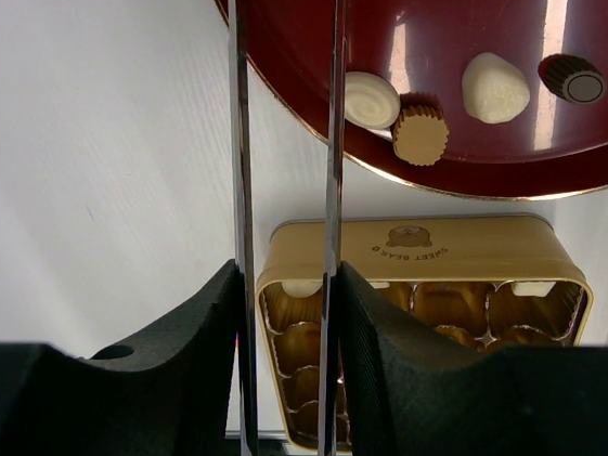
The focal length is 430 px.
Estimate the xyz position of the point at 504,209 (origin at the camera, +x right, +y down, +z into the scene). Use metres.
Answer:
(0.122, -0.011, 0.260)

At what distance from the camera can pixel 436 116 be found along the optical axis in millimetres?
214

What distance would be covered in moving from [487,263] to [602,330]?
0.150m

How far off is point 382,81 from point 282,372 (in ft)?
0.639

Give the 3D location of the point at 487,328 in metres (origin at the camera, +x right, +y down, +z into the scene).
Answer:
(0.105, 0.058, 0.247)

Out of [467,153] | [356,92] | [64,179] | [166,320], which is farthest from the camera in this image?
[64,179]

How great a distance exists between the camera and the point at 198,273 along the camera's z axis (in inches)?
12.59

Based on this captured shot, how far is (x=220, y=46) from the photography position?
0.223 metres

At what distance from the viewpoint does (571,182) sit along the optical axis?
0.732 ft

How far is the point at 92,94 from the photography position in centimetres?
24.6

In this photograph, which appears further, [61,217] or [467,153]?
[61,217]

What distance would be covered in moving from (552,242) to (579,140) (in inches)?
2.25

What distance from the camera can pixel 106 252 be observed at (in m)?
0.319

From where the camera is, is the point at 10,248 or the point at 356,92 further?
the point at 10,248

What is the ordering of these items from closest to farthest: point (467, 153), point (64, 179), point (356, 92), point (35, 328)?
point (356, 92) < point (467, 153) < point (64, 179) < point (35, 328)

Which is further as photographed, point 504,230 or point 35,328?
point 35,328

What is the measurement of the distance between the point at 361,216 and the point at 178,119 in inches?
5.02

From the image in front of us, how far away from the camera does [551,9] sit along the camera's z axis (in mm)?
194

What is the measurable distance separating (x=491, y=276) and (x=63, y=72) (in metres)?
0.263

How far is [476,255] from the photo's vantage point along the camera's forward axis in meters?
0.236

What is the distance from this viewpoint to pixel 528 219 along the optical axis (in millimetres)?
257

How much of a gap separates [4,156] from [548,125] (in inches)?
13.17

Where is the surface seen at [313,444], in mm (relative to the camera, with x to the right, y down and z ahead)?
(8, 171, 338)
